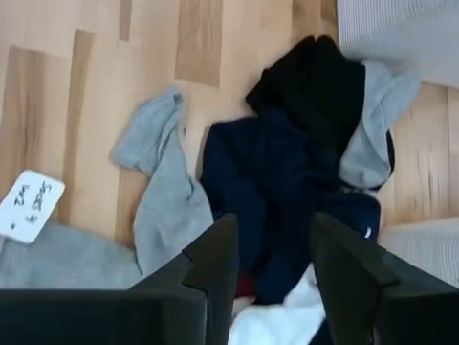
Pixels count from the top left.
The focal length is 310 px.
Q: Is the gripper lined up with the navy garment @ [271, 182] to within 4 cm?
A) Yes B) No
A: B
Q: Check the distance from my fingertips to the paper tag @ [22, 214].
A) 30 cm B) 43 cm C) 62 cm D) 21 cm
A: D
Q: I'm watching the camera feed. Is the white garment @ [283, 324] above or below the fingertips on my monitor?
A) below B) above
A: A
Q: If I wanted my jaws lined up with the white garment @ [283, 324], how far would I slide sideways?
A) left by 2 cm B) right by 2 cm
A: B
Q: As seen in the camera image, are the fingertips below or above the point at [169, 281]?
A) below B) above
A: B
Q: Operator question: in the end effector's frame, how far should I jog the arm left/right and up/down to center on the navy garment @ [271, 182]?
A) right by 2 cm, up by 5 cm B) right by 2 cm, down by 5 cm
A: B
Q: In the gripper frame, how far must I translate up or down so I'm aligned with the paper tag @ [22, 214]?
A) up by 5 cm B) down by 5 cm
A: B
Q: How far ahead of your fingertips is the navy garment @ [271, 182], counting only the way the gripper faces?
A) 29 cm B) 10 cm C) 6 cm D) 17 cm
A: D
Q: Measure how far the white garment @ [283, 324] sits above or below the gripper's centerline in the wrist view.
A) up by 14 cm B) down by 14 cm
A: B
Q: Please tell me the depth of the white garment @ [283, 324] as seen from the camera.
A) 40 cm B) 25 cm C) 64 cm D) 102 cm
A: B
